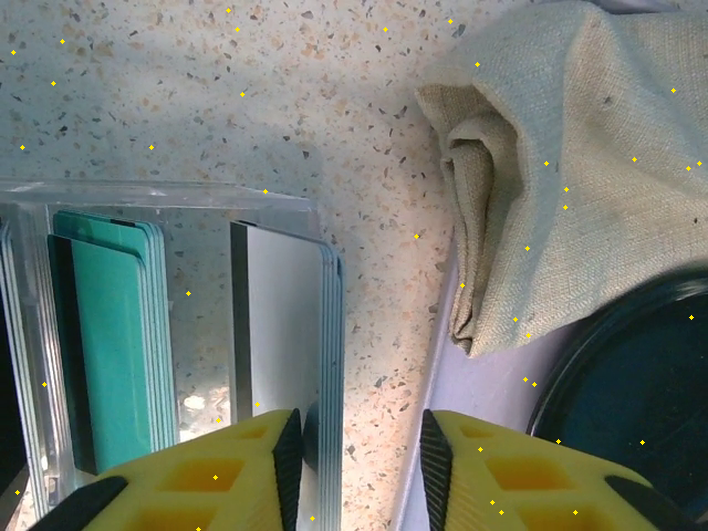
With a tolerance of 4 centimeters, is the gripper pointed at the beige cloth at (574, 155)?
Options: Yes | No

No

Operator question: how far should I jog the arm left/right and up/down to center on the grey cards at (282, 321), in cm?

1.8 centimeters to the left; 1.8 centimeters up

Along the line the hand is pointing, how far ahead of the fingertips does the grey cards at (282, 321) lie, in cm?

1.5 centimeters

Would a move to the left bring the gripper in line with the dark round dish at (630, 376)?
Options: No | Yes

No

